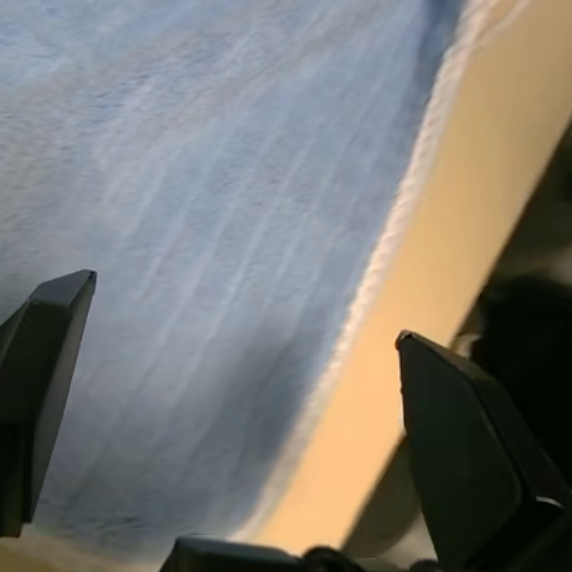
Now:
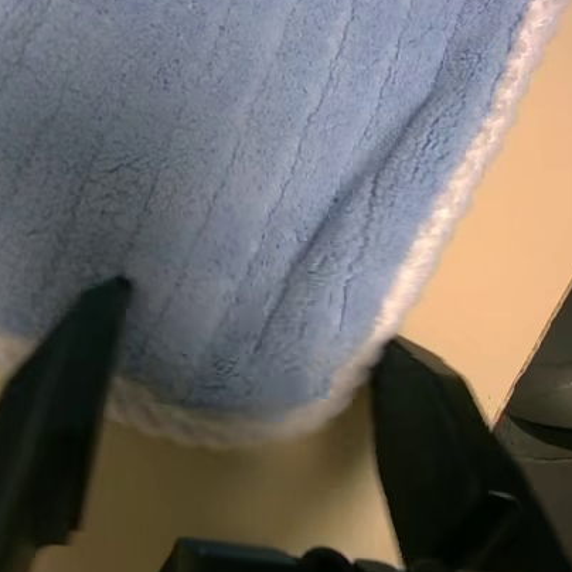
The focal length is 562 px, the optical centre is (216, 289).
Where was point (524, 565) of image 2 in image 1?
on the gripper
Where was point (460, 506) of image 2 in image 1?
on the gripper
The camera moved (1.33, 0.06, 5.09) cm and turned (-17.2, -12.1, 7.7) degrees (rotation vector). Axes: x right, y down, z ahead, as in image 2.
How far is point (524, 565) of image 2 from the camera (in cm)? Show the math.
In image 1: it moves with the camera, so can't triangulate
Estimated depth ≈ 8.2 cm
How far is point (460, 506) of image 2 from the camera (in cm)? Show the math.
In image 1: it moves with the camera, so can't triangulate
Estimated depth ≈ 9.0 cm
